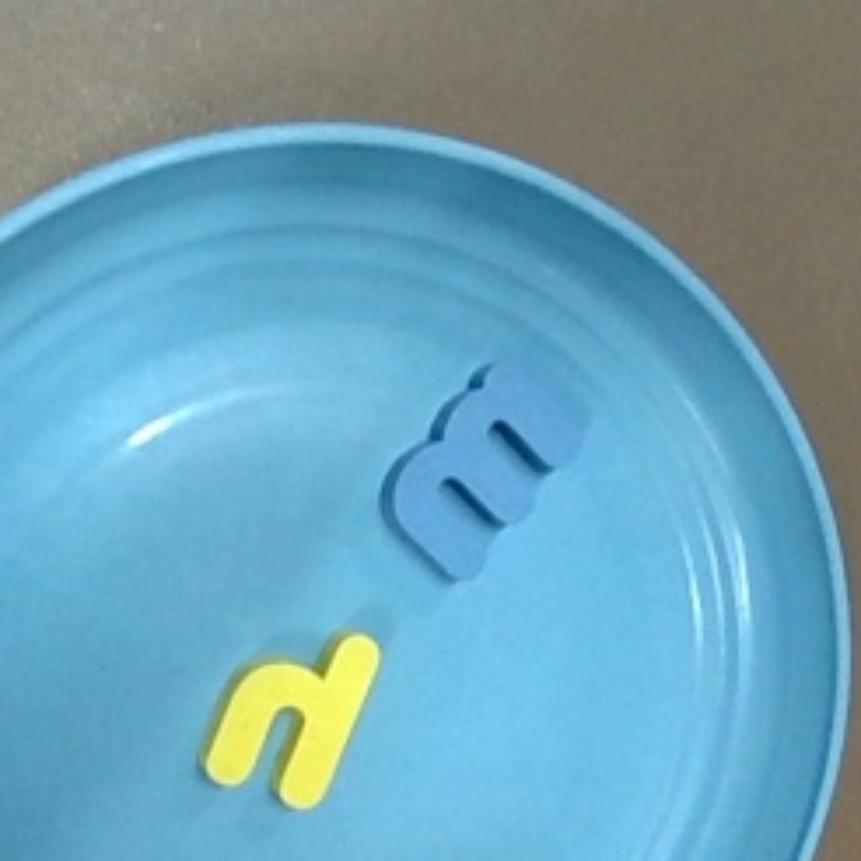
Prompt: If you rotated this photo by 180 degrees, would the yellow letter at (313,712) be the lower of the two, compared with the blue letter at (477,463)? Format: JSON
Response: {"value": "no"}

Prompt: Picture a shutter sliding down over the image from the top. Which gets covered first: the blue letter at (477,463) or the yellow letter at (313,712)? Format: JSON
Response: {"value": "the blue letter"}

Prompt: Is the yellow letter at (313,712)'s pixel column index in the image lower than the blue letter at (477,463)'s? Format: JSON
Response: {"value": "yes"}

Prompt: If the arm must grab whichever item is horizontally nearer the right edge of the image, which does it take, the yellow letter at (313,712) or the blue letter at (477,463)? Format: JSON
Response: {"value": "the blue letter"}

